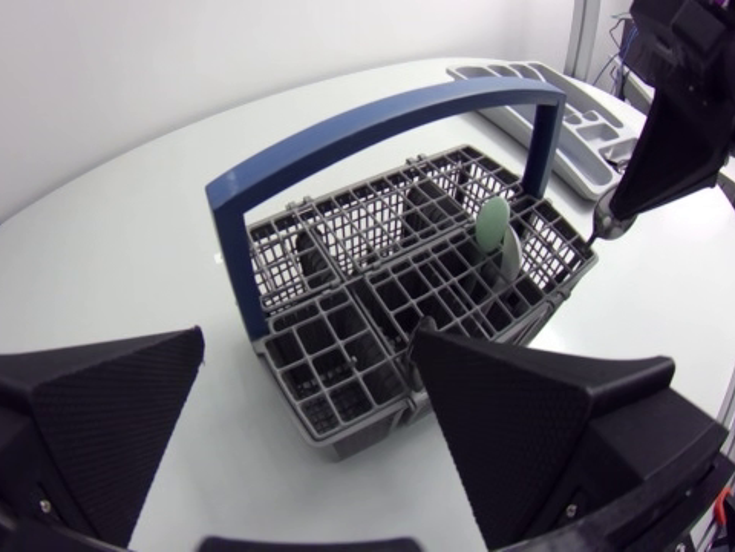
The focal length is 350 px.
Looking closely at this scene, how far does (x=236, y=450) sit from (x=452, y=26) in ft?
3.151

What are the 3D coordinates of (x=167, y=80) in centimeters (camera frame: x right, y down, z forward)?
(-34.9, -35.3, 47.6)

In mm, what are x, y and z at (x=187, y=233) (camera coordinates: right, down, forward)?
(-218, -50, 381)

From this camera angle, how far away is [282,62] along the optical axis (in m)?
0.577

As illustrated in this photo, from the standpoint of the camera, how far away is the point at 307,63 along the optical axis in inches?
23.90

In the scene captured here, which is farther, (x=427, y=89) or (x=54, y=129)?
(x=54, y=129)

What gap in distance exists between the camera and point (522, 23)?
31.42 inches

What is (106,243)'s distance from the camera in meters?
0.373

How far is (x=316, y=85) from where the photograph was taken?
62.5cm

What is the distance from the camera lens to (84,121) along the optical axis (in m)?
0.428

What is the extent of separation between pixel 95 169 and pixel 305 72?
0.471 meters

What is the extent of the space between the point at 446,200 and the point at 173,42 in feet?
1.813

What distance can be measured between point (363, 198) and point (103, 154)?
59.0 cm

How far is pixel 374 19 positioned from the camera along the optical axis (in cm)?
60.0

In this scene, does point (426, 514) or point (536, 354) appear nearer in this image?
point (536, 354)

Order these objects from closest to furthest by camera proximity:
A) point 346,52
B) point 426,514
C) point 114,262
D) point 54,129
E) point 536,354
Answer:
1. point 536,354
2. point 426,514
3. point 114,262
4. point 54,129
5. point 346,52

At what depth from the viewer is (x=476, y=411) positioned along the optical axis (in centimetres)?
8.2

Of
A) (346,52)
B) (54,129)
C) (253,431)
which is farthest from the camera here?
(346,52)

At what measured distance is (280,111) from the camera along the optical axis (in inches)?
21.97

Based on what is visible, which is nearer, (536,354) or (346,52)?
(536,354)

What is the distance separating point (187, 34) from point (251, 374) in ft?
1.856

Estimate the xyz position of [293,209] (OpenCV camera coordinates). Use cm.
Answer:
(-5.0, -4.5, 22.7)

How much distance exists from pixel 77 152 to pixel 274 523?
0.686 m
